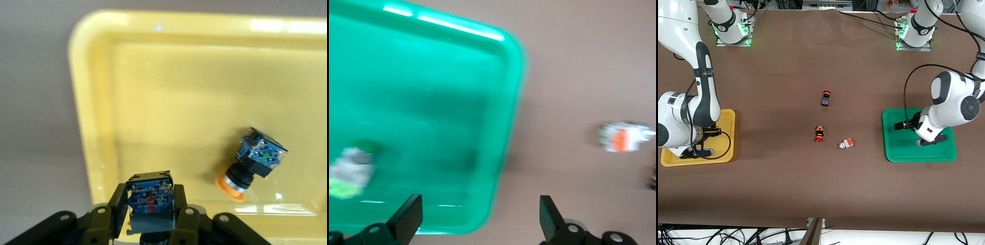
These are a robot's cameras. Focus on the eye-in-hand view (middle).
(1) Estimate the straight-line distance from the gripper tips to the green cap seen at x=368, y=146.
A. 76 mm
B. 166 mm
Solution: B. 166 mm
